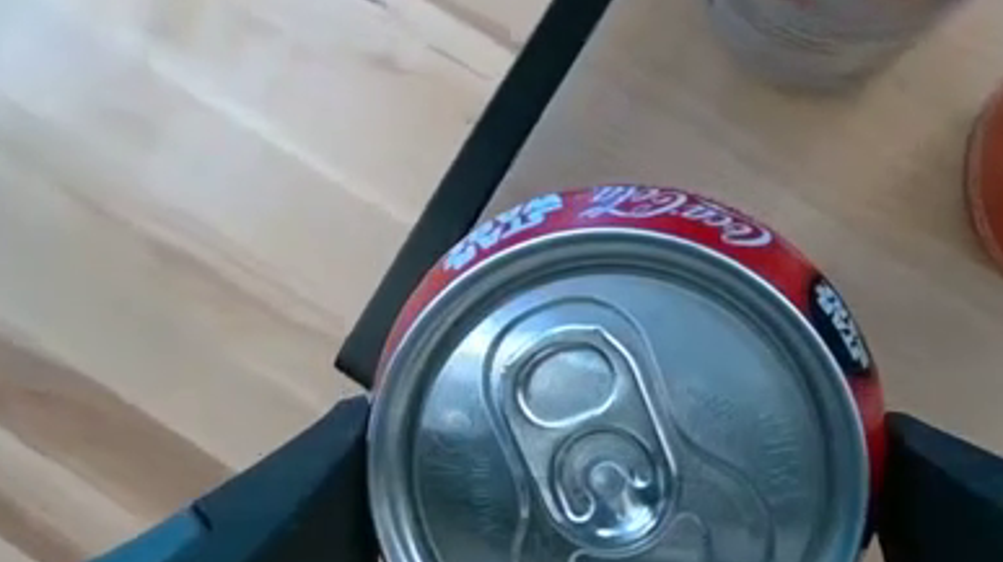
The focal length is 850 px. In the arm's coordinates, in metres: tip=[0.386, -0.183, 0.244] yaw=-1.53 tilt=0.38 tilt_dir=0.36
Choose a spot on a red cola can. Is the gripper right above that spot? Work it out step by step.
Red cola can: at (631, 431)
Going straight down, the gripper lands at: (647, 447)
Offset right in the picture ≈ -0.002 m
Offset up in the picture ≈ 0.005 m
Picture right, in the arm's axes = (cos(yaw), sin(yaw)) = (cos(-1.53), sin(-1.53)) = (0.041, -0.999)
Picture up, in the arm's axes = (-sin(yaw), cos(yaw)) = (0.999, 0.041)
Move = offset right · picture right + offset up · picture up = -0.002 · (0.041, -0.999) + 0.005 · (0.999, 0.041) = (0.005, 0.002) m
Goal = tip + move = (0.386, -0.183) + (0.005, 0.002) = (0.391, -0.181) m
Distance to move = √(0.005² + 0.002²) = 0.005 m
Lined up (within 0.02 m)? 0.005 < 0.02, so yes
